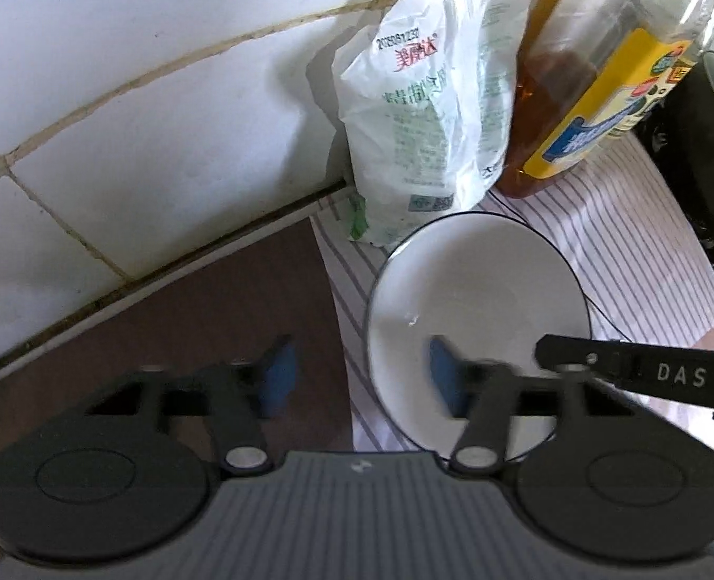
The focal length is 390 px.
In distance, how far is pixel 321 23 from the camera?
117 mm

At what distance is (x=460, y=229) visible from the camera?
0.172 m

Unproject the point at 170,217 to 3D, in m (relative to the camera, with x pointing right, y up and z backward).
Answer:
(-0.094, 0.035, -0.180)

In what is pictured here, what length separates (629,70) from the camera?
12.4 cm

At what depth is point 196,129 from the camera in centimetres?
13.6

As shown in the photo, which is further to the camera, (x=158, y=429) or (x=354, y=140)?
(x=354, y=140)

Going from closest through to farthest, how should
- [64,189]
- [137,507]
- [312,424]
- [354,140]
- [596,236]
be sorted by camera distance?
1. [137,507]
2. [64,189]
3. [354,140]
4. [312,424]
5. [596,236]

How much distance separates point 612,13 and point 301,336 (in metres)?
0.225

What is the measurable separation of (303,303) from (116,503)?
169 millimetres

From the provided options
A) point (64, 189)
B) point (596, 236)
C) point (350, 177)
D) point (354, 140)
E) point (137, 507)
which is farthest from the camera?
point (596, 236)

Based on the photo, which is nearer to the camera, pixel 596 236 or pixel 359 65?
pixel 359 65

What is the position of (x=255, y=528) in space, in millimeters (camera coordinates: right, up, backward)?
(-14, -34, -47)

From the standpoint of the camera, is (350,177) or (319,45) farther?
(350,177)

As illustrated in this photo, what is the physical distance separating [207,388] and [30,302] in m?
0.164

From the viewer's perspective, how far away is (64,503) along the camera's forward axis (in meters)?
0.042

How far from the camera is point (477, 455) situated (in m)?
0.063

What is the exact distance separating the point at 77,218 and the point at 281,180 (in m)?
0.110

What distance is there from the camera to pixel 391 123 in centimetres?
14.7

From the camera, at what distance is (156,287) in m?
0.203

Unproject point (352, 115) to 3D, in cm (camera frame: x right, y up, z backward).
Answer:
(-0.2, 7.0, -14.8)

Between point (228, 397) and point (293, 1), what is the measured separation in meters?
0.120

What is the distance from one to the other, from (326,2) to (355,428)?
0.635 ft

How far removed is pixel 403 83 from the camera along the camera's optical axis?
0.130 metres
